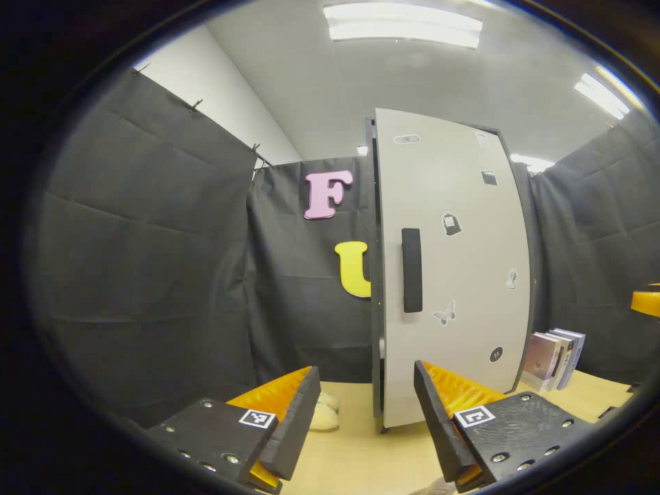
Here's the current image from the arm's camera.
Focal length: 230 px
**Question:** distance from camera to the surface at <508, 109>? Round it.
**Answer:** 1.3 metres

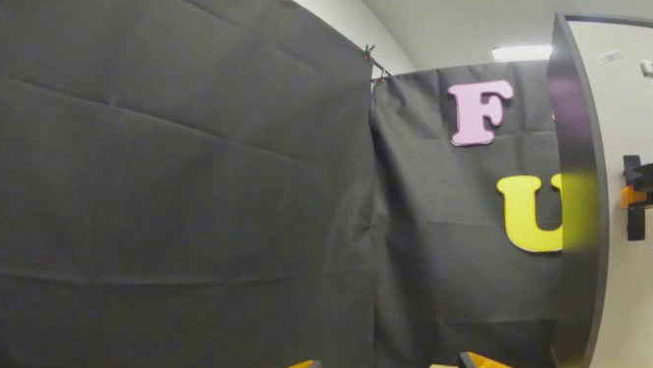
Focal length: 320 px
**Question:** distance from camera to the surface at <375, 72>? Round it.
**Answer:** 1.6 metres

